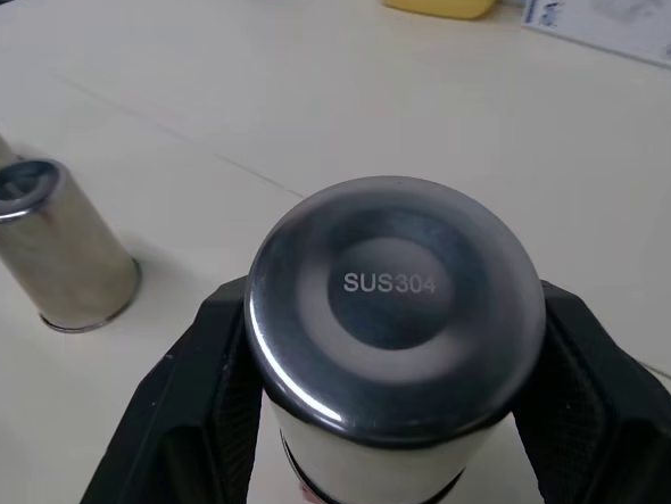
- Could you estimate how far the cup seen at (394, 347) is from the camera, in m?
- roughly 0.064 m
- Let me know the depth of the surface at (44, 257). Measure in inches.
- roughly 7.9 in
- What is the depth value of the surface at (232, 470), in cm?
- roughly 6.7 cm
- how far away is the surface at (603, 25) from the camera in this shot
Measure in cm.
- roughly 41.3 cm
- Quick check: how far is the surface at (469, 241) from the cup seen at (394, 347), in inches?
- roughly 0.9 in
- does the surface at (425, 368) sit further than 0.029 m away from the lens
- yes
